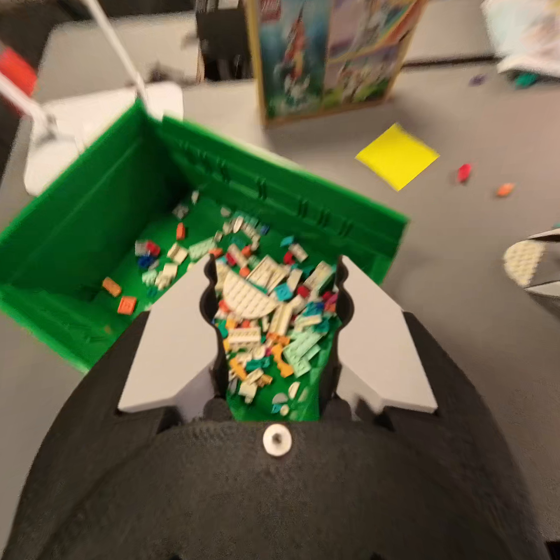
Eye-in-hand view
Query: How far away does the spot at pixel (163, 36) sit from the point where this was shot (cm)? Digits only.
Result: 41.4
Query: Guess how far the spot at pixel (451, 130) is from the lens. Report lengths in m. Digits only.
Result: 0.335
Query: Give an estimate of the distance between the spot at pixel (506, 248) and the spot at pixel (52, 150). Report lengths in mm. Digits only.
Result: 623
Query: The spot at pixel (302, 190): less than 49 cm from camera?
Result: yes
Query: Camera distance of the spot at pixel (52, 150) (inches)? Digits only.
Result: 13.4
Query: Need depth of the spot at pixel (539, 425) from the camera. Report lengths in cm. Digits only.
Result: 22.6
